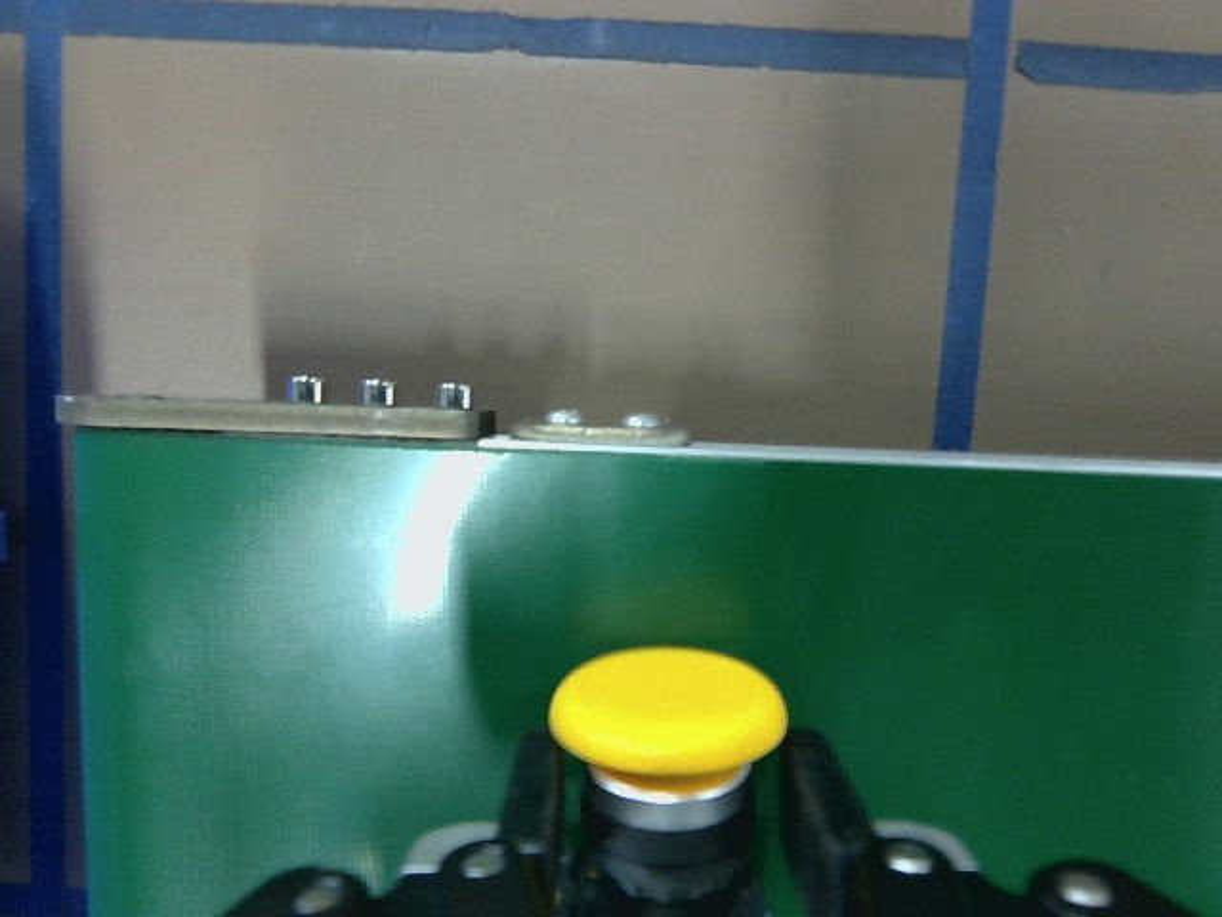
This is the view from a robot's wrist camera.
Could a parallel gripper set to 7 cm close around the yellow-capped button? Return JSON. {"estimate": true}
